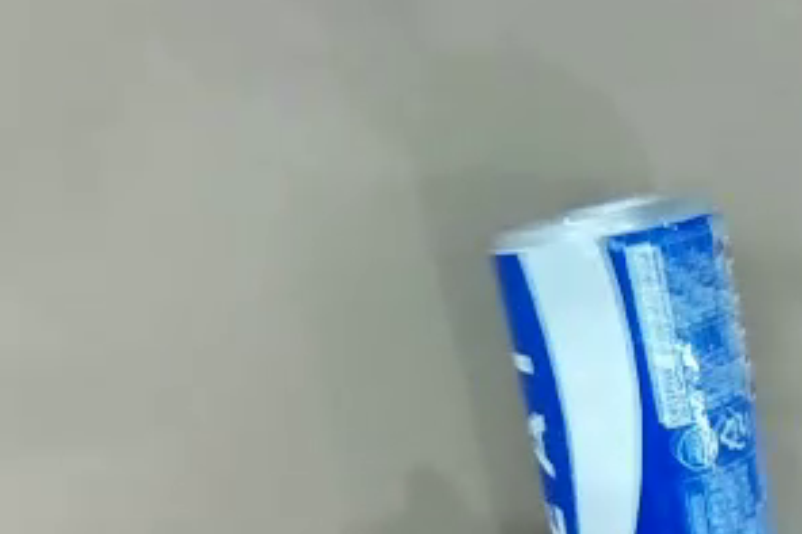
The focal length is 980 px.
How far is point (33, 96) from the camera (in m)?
0.237
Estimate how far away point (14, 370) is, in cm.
24.4
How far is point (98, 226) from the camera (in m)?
0.239
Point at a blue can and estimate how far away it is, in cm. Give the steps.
Pixel: (619, 291)
Endpoints: (548, 509), (759, 471)
Span in pixels = √((759 − 548)² + (509 − 471)²) = 214 px
Actual span ≈ 4.4 cm
Depth = focal length × actual span ÷ span in pixels = 980 × 4.4 ÷ 214 = 20.1 cm
